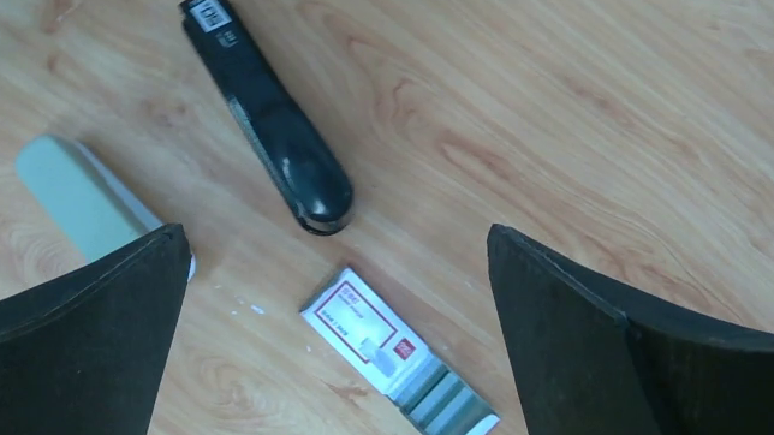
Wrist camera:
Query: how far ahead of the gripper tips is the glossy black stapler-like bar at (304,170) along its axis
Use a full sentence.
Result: To be level with the glossy black stapler-like bar, the gripper must still advance 7.3 cm.
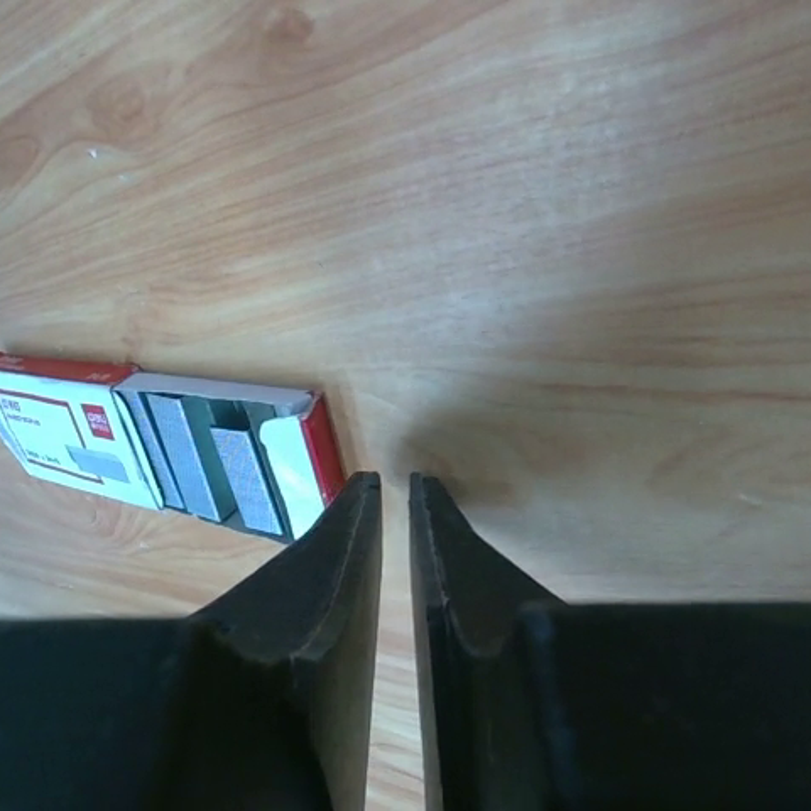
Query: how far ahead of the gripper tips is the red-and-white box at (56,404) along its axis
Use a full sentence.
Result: To be level with the red-and-white box, the gripper must still advance 4.3 cm.
